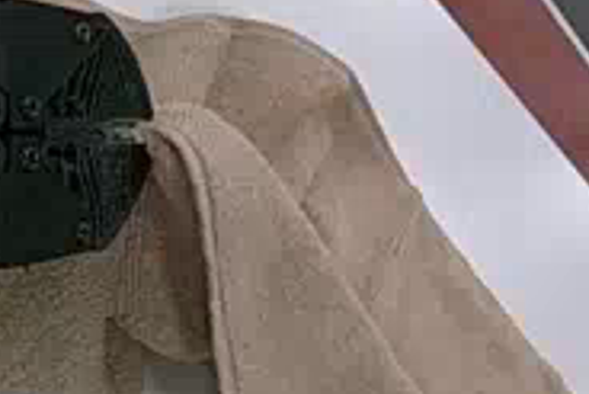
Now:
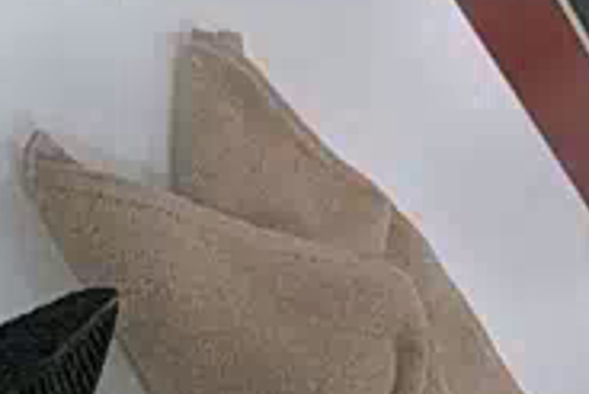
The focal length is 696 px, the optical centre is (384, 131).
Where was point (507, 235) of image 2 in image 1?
[443, 132]
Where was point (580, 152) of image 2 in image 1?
[507, 45]
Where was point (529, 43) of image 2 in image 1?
out of view
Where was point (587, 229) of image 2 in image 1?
[517, 116]
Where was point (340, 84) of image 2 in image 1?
[262, 8]
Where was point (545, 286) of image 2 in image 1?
[484, 174]
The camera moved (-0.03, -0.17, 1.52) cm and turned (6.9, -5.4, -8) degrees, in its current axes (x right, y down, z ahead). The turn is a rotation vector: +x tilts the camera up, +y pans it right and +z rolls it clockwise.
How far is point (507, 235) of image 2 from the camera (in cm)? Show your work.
In image 1: (443, 132)
Lens distortion: small
With the camera's turn undone = (443, 132) rotated by (-6.9, 5.4, 8) degrees = (504, 230)
Parallax in y = 230 - 235 = -5 px, too small to triangulate
Estimated depth ≈ 50.5 cm
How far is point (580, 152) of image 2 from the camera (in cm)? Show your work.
In image 1: (507, 45)
Lens distortion: small
With the camera's turn undone = (507, 45) rotated by (-6.9, 5.4, 8) degrees = (580, 151)
Parallax in y = 151 - 152 = -1 px, too small to triangulate
Estimated depth ≈ 276.5 cm
